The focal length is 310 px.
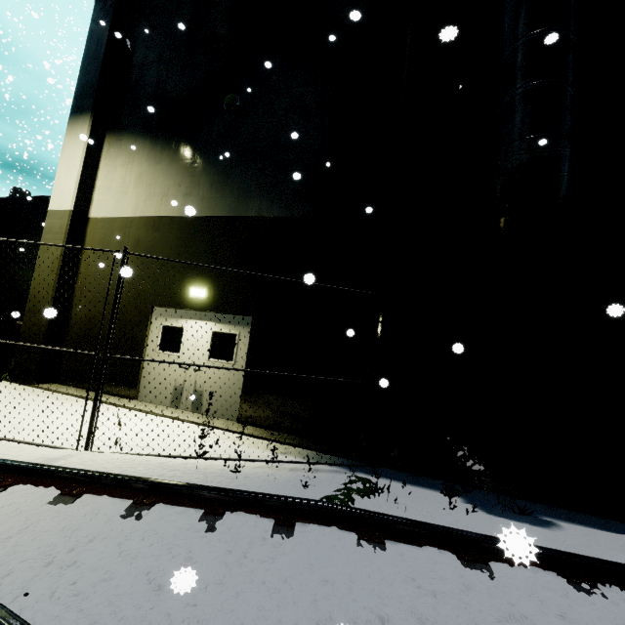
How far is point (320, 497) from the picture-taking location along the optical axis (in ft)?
12.0

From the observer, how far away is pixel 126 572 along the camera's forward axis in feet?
7.33

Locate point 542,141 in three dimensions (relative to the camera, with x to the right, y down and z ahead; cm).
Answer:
(255, -190, 347)

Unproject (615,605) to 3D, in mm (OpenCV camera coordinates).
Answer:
(2431, 2353, 2506)

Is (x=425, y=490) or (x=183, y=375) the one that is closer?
(x=425, y=490)

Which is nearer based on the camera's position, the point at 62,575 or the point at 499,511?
the point at 62,575

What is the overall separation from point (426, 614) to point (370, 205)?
260 inches

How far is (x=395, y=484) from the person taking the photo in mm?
5000

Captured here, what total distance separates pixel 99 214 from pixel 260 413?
25.4 feet

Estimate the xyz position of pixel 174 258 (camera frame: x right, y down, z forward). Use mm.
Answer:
(-3693, -1448, 8352)

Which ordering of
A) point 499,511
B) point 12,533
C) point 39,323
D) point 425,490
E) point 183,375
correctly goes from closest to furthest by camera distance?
point 12,533, point 499,511, point 425,490, point 183,375, point 39,323

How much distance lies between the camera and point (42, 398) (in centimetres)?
747

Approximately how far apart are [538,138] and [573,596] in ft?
17.0

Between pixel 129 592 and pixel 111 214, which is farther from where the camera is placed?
pixel 111 214

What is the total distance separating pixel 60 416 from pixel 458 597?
739 centimetres

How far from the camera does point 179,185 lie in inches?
341

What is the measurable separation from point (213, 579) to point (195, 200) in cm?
825

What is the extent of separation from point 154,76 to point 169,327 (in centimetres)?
777

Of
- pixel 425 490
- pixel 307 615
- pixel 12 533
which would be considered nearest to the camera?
pixel 307 615

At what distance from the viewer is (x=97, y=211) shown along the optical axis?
30.9ft

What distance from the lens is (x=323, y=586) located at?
7.66ft

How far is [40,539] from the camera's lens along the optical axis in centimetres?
248

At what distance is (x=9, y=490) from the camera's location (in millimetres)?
3080
